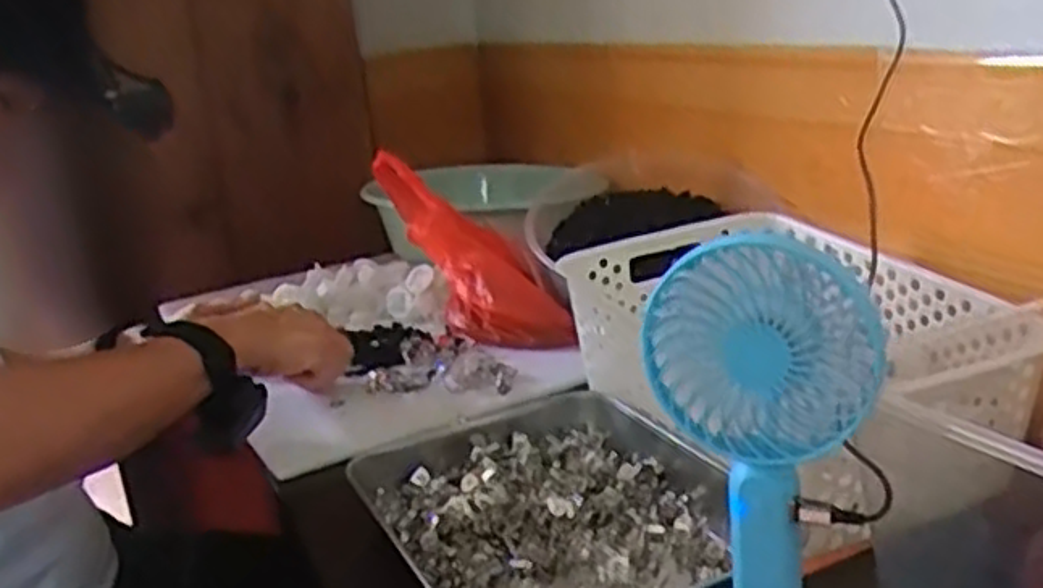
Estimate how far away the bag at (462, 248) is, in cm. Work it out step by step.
Edges: (380, 148), (557, 348)
Real size ~ 26.7 cm
Apparent size = sqrt((557 - 380)**2 + (348 - 148)**2) = 267 px
Focal length ~ 970 px
Depth = focal length * real size / apparent size = 970 * 26.7 / 267 = 97.0 cm
